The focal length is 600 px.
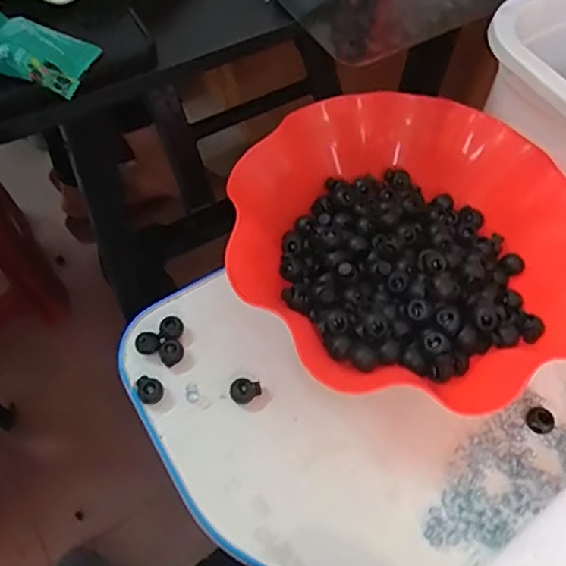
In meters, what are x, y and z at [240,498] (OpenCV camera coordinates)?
(-0.025, 0.124, 0.359)

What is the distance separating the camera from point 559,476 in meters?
0.370

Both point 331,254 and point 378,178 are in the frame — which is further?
point 378,178

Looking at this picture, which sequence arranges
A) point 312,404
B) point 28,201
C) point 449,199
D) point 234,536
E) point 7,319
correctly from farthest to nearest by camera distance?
point 28,201 > point 7,319 > point 449,199 > point 312,404 > point 234,536

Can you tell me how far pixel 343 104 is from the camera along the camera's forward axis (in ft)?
1.419

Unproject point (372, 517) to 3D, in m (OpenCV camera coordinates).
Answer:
(0.051, 0.133, 0.356)

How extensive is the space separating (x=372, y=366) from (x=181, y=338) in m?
0.127

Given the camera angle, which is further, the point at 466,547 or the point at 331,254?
the point at 331,254

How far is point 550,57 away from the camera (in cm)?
51.7

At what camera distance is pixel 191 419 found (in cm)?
37.7

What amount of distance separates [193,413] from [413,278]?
0.526 feet

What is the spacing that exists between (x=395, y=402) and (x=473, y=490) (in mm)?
65

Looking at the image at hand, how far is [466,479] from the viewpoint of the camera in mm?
368

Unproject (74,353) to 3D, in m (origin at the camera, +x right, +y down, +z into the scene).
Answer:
(-0.366, 0.123, 1.055)

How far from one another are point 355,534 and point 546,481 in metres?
0.117

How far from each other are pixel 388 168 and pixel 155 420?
245mm

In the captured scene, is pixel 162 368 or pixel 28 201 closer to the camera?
pixel 162 368

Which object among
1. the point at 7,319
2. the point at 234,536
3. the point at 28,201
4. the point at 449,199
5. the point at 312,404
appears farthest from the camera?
the point at 28,201

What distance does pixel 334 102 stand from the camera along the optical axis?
429 millimetres

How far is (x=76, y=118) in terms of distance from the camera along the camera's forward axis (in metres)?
0.395

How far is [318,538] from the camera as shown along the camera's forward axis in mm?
348

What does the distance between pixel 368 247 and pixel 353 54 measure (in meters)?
0.128

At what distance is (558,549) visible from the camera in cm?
35.0
